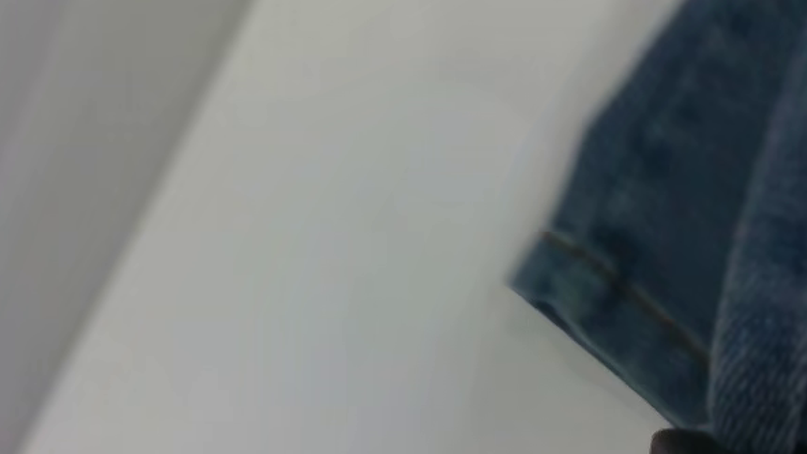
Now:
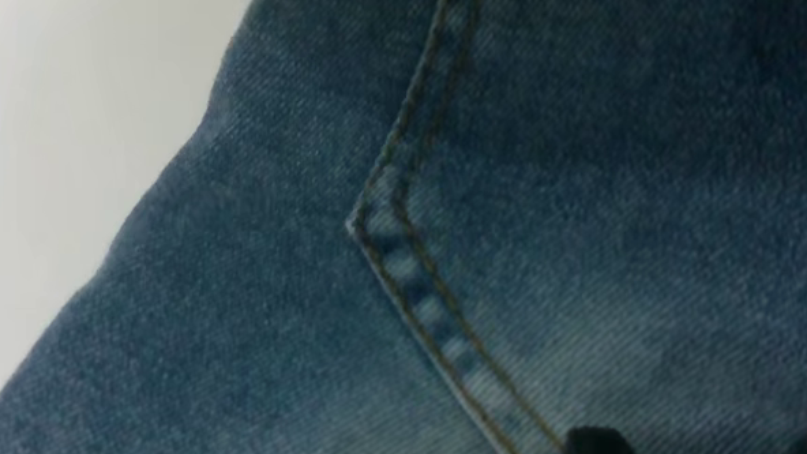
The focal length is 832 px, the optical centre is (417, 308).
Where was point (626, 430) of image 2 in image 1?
moved
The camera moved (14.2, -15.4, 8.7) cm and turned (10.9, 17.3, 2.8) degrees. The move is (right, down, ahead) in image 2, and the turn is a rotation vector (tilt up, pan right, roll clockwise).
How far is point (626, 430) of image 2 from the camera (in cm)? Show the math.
Match in image 1: it moved, so can't triangulate
Depth by eye ≈ 11.9 cm
